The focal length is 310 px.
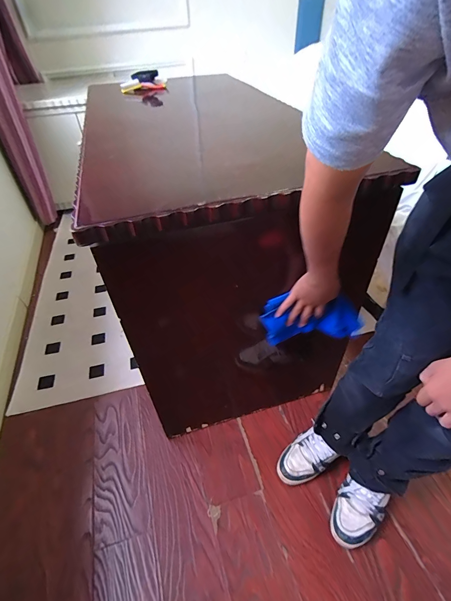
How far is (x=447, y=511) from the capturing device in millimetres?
797

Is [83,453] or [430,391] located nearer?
[430,391]

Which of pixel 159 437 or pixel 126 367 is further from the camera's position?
pixel 126 367

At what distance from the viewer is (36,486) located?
85.1cm

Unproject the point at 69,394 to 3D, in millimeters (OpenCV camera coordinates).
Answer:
(-543, 329, 1074)

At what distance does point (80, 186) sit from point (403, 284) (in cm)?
57.3

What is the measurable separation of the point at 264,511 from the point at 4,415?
0.860 meters

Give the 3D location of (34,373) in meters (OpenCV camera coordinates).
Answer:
(-0.690, 0.264, 1.118)

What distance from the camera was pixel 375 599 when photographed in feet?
2.213

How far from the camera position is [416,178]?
552 millimetres

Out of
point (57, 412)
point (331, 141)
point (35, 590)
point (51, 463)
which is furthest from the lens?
point (57, 412)

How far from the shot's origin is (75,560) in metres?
0.764

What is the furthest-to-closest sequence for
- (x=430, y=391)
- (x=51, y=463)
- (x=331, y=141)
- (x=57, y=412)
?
(x=57, y=412), (x=51, y=463), (x=430, y=391), (x=331, y=141)

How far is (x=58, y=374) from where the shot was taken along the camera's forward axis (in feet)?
3.682

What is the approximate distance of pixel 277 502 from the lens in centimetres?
81.9

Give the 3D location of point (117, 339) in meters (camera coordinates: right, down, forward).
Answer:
(-0.431, 0.157, 1.232)

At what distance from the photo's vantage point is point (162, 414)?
0.965 meters

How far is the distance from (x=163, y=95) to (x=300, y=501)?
1407 mm

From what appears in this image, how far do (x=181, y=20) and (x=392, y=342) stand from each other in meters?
2.567

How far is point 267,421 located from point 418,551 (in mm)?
462

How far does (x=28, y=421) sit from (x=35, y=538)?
0.335 meters

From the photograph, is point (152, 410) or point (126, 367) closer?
point (152, 410)

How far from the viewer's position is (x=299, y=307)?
0.674m
